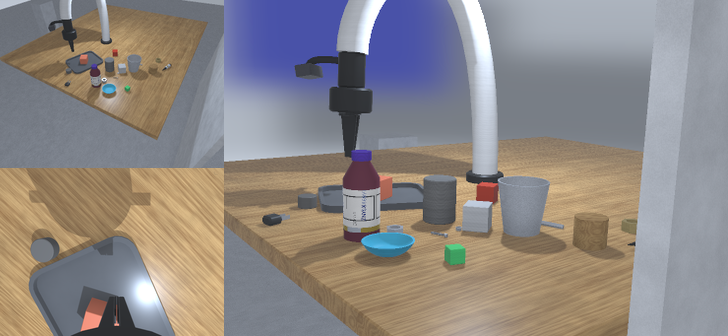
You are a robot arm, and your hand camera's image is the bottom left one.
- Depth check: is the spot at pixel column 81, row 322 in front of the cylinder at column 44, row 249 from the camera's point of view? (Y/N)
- N
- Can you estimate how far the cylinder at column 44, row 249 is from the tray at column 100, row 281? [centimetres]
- 9.3 cm
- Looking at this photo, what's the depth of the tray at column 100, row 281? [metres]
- 0.244 m
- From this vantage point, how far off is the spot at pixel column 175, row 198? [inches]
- 8.5 in
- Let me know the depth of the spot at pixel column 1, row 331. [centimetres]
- 28.1 cm
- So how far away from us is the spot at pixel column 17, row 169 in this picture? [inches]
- 9.0 in
